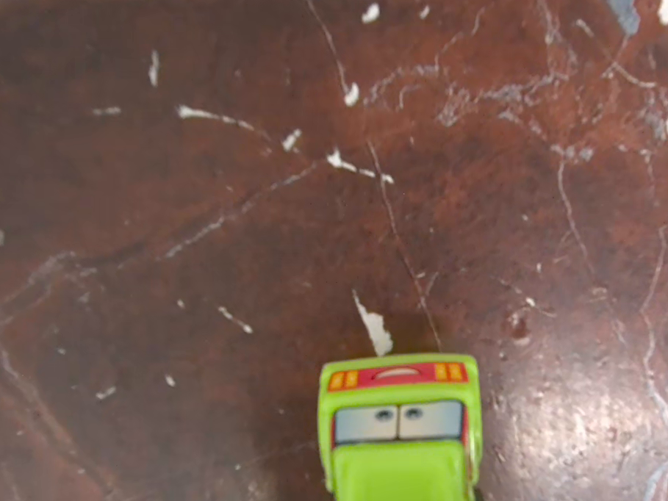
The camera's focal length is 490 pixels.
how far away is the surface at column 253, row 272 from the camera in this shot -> 11 centimeters
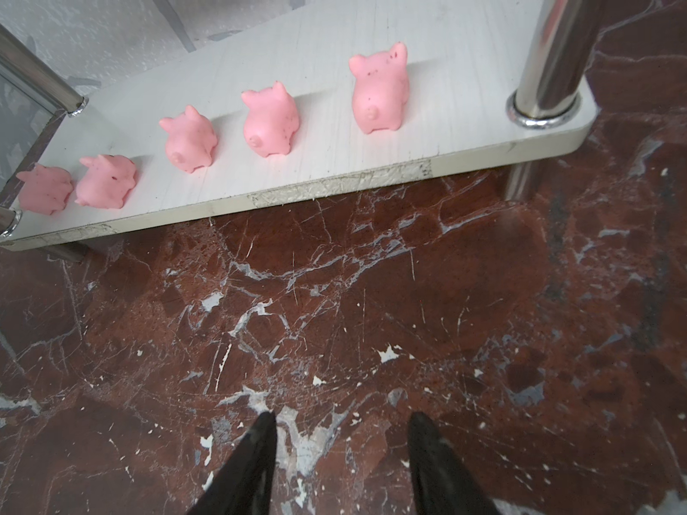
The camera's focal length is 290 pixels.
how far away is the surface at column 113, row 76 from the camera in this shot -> 56 centimeters
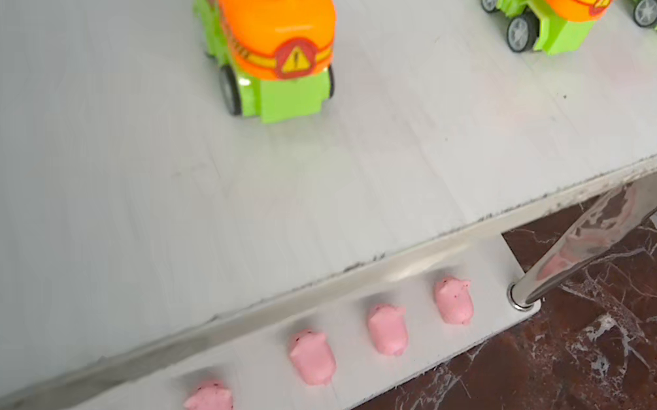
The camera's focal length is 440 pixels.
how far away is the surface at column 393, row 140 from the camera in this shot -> 14 centimeters
